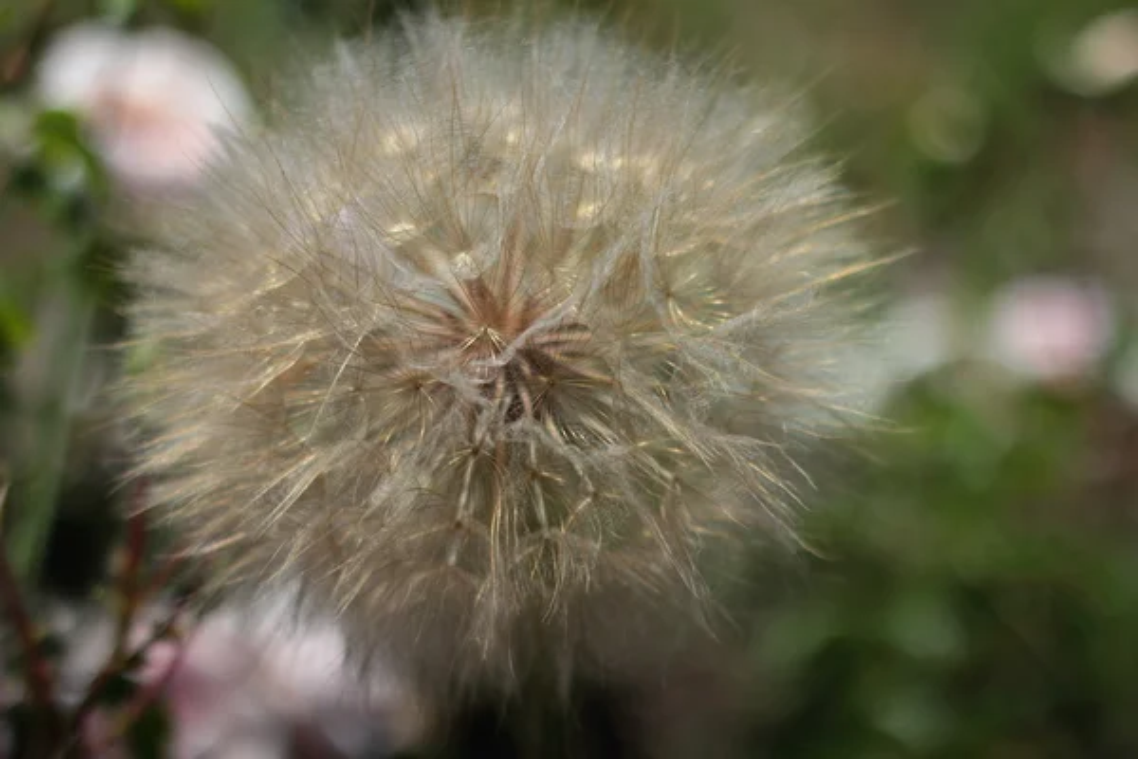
Operator: Depth check: is point column 150, row 338 in front of the pink flower near column 145, row 99 from the camera's point of view? Reply YES or NO.
Robot: YES
Operator: Depth check: is point column 788, row 611 in front of point column 477, row 462 from the camera's point of view? Reply YES or NO.
Robot: NO
Operator: depth of point column 406, row 150
Robot: About 39.7 centimeters from the camera.
